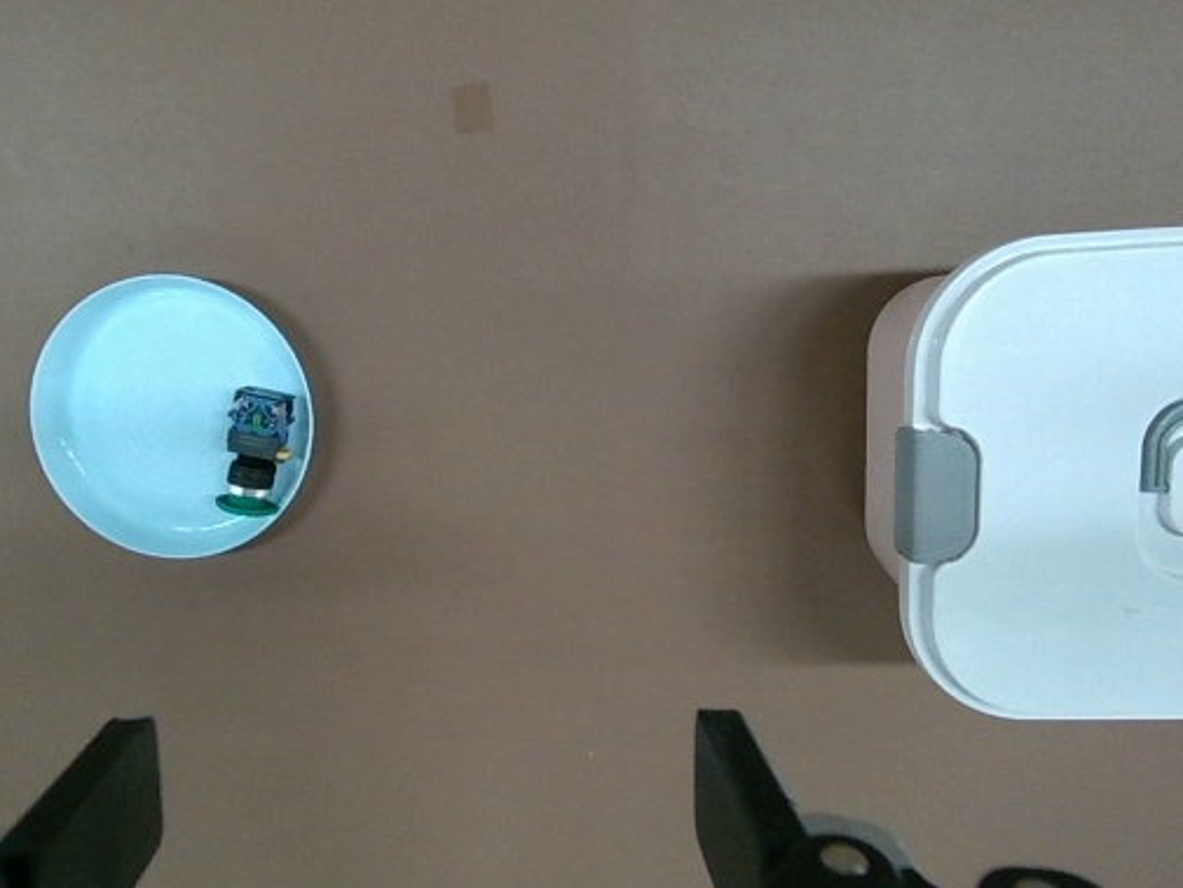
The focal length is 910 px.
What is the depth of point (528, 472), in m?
0.60
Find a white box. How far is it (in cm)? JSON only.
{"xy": [1069, 622], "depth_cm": 43.1}
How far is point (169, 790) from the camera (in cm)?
64.0
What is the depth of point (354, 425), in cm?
59.7
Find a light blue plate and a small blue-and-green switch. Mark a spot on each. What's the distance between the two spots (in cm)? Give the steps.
Light blue plate: at (120, 436), depth ~ 60.3 cm
Small blue-and-green switch: at (261, 446), depth ~ 56.8 cm
Offset in the image plane ~ 10.3 cm
Depth offset = 60.3 - 56.8 = 3.5 cm
Distance = sqrt(offset in the image plane**2 + depth offset**2) = sqrt(10.3**2 + 3.5**2) = 10.9 cm
